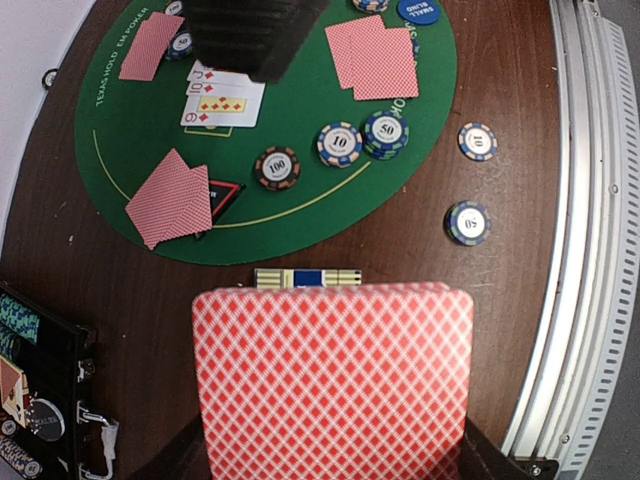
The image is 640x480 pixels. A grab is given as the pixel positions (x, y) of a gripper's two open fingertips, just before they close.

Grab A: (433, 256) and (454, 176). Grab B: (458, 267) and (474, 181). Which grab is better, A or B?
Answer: B

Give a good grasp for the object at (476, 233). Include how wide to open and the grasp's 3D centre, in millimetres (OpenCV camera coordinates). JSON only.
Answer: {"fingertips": [[451, 192], [481, 255]], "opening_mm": 64, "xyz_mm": [126, -24, 288]}

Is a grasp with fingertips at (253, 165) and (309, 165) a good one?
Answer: Yes

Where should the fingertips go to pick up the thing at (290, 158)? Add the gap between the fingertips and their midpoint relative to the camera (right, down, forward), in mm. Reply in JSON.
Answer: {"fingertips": [[253, 191], [307, 151]], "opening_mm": 62, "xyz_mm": [-45, -73, 305]}

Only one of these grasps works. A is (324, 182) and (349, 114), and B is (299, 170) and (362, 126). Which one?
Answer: A

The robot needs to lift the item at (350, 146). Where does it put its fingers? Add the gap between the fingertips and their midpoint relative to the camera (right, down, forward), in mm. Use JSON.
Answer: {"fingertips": [[336, 111], [343, 188]], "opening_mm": 78, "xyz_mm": [10, -94, 302]}

